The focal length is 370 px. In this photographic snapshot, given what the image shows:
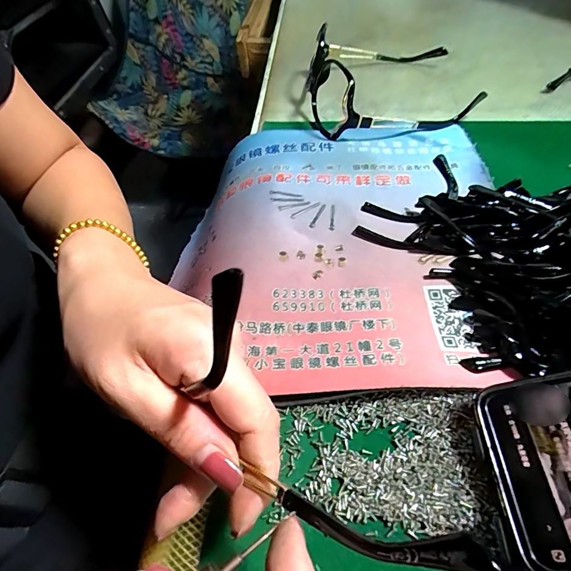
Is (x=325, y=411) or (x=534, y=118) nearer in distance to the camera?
(x=325, y=411)

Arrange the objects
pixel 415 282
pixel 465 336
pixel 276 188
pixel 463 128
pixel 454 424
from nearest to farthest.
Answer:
pixel 454 424 < pixel 465 336 < pixel 415 282 < pixel 276 188 < pixel 463 128

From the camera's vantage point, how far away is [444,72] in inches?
15.22

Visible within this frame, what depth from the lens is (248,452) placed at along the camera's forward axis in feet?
0.492

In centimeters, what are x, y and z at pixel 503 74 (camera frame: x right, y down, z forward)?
(24.8, -24.0, 42.1)

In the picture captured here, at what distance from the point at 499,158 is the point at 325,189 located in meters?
0.161

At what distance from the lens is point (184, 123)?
1.108 metres

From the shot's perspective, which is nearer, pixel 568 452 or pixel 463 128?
pixel 568 452

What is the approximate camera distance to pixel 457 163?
30.4cm

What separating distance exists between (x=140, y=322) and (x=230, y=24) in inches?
49.45

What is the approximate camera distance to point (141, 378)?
0.507 ft

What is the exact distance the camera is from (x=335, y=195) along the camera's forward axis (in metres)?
0.291

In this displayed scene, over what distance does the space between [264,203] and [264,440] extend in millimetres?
189

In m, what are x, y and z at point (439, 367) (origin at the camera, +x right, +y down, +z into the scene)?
(0.086, 0.046, 0.208)

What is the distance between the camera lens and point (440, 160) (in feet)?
1.007

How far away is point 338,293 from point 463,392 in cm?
9.3

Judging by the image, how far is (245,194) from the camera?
299 millimetres

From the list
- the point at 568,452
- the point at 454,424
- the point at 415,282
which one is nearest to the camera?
the point at 568,452

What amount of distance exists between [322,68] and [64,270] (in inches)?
10.62

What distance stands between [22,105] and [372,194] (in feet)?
0.849

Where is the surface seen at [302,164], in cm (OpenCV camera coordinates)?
(1.4, -10.2, 31.3)

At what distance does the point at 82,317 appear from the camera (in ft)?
0.537

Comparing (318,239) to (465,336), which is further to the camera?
(318,239)
